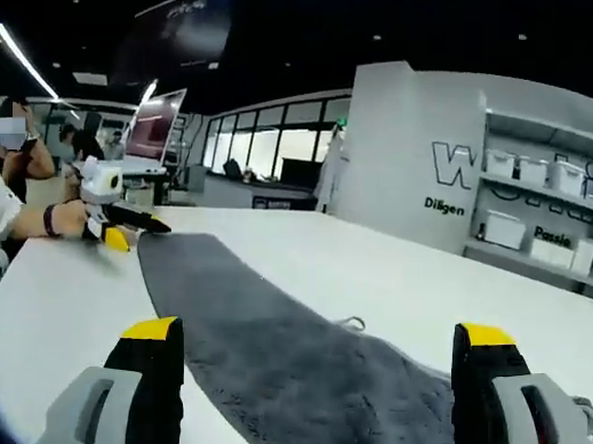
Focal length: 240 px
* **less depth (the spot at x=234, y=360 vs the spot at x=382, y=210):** The spot at x=234, y=360
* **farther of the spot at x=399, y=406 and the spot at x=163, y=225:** The spot at x=163, y=225
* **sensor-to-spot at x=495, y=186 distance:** 181.1 centimetres
